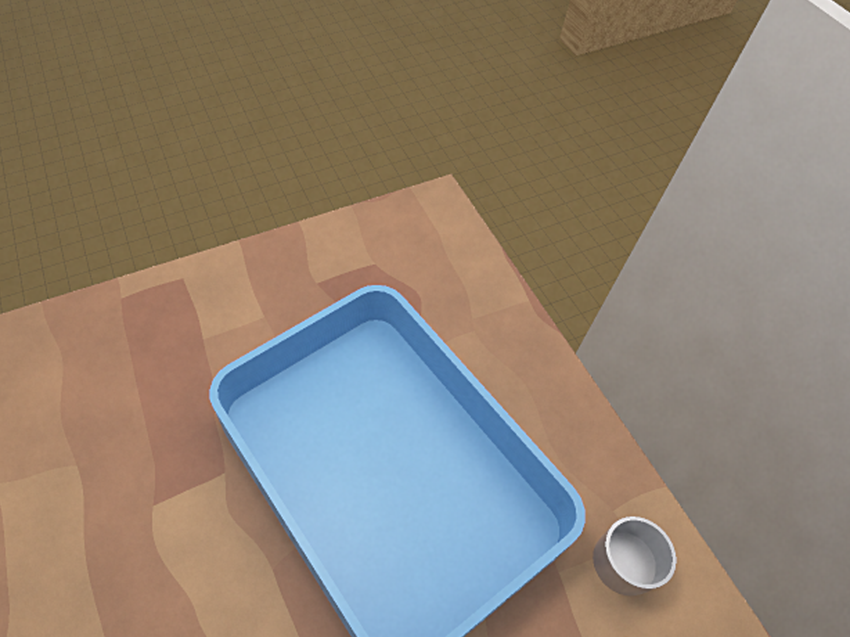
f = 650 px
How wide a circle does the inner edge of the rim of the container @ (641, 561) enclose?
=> Approximately 3.8 centimeters.
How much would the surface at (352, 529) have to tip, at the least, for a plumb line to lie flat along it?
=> Approximately 90 degrees.
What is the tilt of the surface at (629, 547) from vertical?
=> Approximately 90 degrees.
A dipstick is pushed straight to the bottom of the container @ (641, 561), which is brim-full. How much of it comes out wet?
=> Approximately 2.6 centimeters.
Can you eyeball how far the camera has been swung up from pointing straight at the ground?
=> Approximately 33 degrees.
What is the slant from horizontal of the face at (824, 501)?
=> Approximately 90 degrees.
